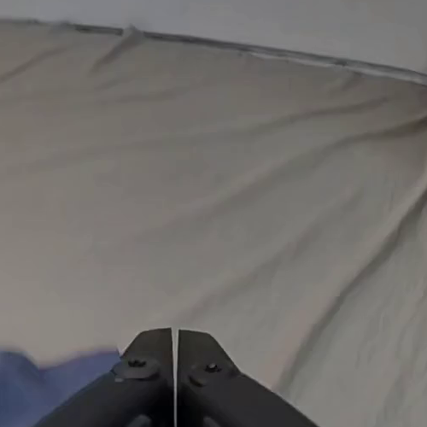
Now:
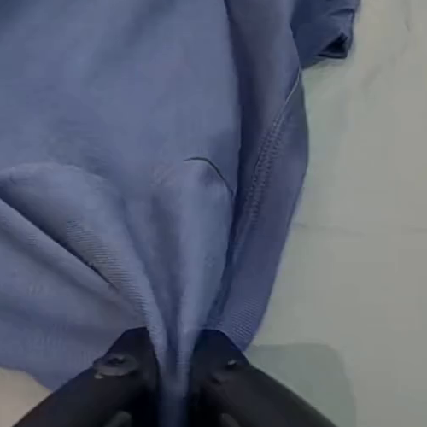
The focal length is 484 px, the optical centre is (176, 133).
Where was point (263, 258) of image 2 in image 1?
out of view
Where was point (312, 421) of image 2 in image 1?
on the gripper
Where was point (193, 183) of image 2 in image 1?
out of view
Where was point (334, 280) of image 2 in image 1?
out of view
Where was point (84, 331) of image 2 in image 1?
out of view
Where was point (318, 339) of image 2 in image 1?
out of view
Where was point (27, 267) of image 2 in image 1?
out of view
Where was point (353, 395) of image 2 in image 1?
out of view
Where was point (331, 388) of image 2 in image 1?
out of view
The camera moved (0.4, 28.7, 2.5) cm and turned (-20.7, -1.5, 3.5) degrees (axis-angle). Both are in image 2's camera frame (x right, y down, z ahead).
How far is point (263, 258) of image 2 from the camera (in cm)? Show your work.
In image 1: out of view, so can't triangulate
Depth by eye ≈ 15.7 cm
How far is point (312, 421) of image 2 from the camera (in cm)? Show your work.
In image 1: it moves with the camera, so can't triangulate
Depth by eye ≈ 7.0 cm
